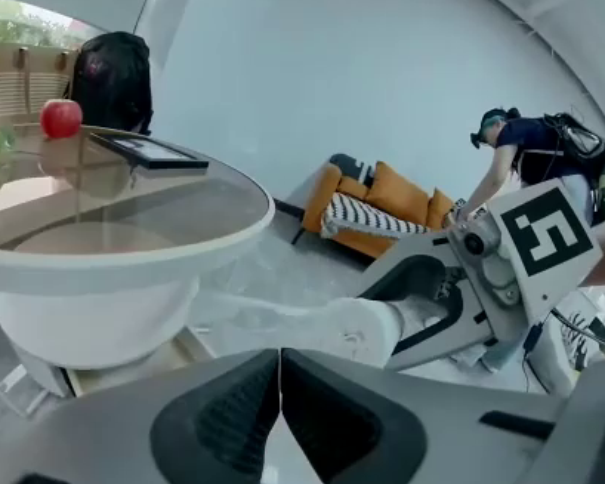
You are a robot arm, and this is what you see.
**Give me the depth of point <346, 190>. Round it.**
about 67 in

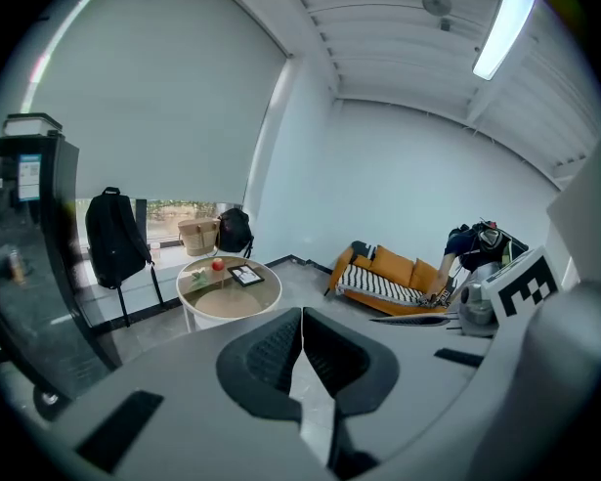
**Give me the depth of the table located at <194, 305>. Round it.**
about 23 in

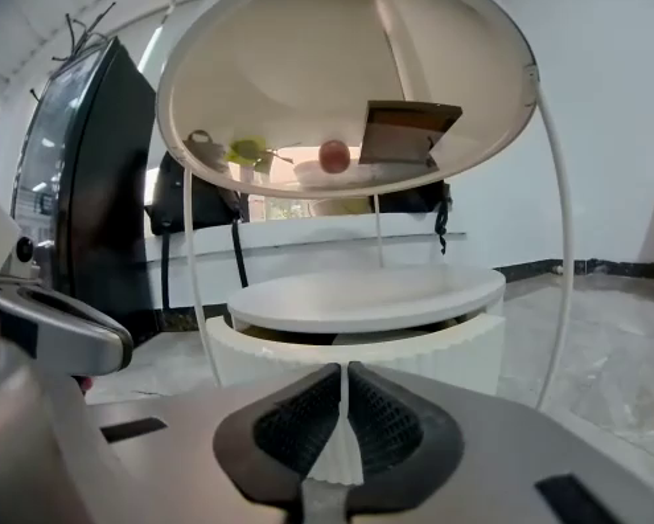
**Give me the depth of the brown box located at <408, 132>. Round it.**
about 12 in

